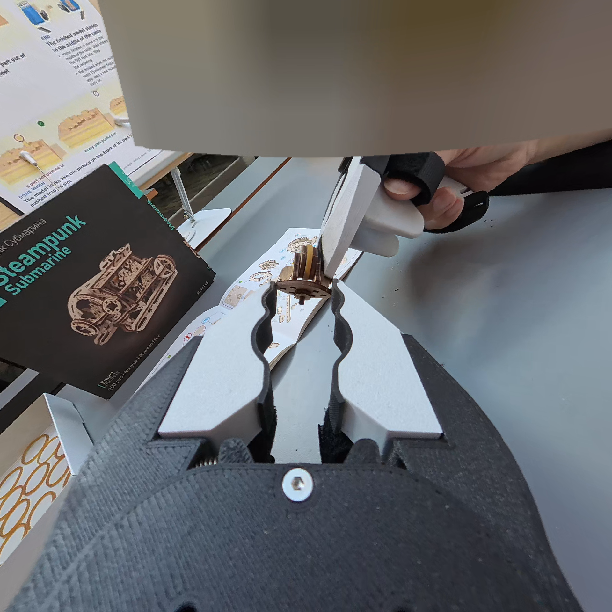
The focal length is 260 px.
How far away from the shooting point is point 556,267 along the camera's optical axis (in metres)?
0.178

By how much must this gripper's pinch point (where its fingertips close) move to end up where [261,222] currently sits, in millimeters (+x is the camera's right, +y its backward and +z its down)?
(-75, -281, -126)

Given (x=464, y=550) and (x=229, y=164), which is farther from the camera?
(x=229, y=164)

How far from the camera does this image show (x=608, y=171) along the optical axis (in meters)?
0.196

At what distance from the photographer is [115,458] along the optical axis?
58 mm

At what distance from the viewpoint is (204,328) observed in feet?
0.940

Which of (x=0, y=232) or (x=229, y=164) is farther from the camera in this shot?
(x=229, y=164)

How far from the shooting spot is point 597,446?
0.118 metres

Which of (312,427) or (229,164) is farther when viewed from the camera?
(229,164)

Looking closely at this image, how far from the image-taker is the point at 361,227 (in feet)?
0.602

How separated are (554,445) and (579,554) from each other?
0.131 feet

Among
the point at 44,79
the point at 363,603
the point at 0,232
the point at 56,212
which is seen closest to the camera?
the point at 363,603

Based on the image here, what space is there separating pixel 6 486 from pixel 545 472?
1.527 ft

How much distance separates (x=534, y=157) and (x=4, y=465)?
0.584 m

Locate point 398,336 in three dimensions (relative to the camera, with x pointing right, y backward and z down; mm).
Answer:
(34, -93, 11)

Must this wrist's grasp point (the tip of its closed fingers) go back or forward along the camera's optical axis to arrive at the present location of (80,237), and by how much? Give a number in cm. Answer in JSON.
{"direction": "forward", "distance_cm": 9.7}

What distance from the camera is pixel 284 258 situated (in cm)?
32.8

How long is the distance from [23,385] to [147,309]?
318mm

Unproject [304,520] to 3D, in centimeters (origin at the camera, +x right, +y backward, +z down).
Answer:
(0.0, -4.5, 3.8)

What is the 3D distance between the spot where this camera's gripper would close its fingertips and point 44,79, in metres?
0.485

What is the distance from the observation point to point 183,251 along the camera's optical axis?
0.331 m

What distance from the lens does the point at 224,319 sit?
0.337ft

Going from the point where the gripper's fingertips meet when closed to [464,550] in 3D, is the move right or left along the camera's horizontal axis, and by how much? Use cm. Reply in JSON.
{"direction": "right", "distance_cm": 2.7}

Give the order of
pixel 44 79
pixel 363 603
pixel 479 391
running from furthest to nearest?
pixel 44 79 → pixel 479 391 → pixel 363 603

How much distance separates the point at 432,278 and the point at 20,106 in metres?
0.535

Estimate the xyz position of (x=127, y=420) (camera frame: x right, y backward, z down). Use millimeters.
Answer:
(-46, -66, 29)

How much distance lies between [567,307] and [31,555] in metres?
0.401
